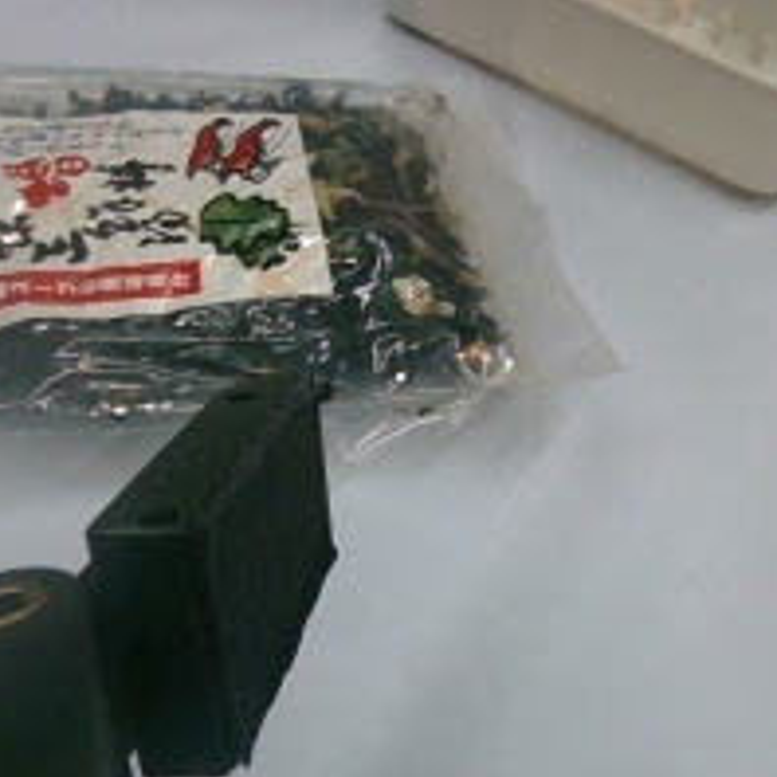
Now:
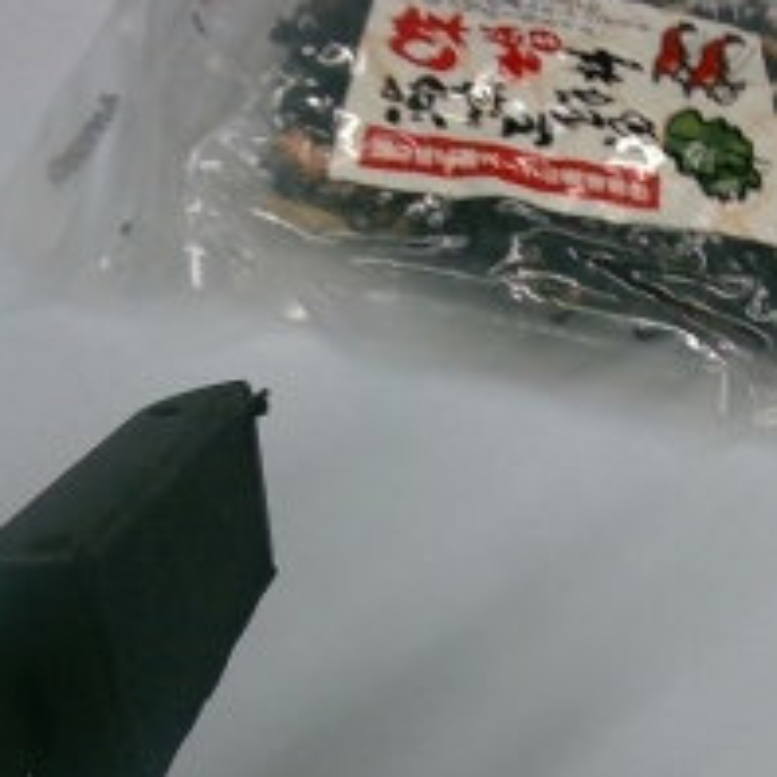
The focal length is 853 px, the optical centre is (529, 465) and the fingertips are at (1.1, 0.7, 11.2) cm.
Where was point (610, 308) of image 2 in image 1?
[167, 395]
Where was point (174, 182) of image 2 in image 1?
out of view
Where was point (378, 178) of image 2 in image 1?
out of view
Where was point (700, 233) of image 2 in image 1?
[245, 303]
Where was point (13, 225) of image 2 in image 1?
out of view
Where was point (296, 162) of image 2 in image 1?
out of view
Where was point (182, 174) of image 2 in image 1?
out of view
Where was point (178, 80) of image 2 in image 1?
out of view
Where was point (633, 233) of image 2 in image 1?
[180, 319]
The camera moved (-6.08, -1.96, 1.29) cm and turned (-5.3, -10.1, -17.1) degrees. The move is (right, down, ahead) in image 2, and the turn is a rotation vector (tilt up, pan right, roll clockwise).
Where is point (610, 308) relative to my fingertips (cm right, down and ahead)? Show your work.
Match in image 1: (167, 395)
Lens distortion: small
With the camera's turn undone = (167, 395) rotated by (5.3, 10.1, 17.1) degrees = (373, 243)
Disparity in x = 373 − 610 = -237 px
Pixels from centre = 373 − 529 = -156 px
Depth = (focal length × move right − pixels from centre × move ahead) ÷ disparity = (853 × (-6.08) − (-156) × 1.29) ÷ (-237) = (-5186.24 − (-201.24)) ÷ (-237) = -4985 ÷ (-237) = 21.0 cm
Right of the camera = (x − centre x) × depth ÷ focal length = (610 − 529) × 21.0 ÷ 853 = 2.0 cm
Down from the camera = (y − centre y) × depth ÷ focal length = (308 − 465) × 21.0 ÷ 853 = -3.9 cm
Offset = (right, down, depth) − fingertips = (2.0, -3.9, 21.0) − (1.1, 0.7, 11.2) = (0.9, -4.6, 9.8) cm
Between the fingers? no
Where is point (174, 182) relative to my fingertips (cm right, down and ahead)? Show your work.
Match in image 1: out of view, so can't triangulate
Depth by eye ≈ 20.7 cm
Right of the camera = (x − centre x) × depth ÷ focal length = (174 − 529) × 20.7 ÷ 853 = -8.6 cm
Down from the camera = (y − centre y) × depth ÷ focal length = (182 − 465) × 20.7 ÷ 853 = -6.9 cm
Offset = (right, down, depth) − fingertips = (-8.6, -6.9, 20.7) − (1.1, 0.7, 11.2) = (-9.7, -7.6, 9.5) cm
Between the fingers? no
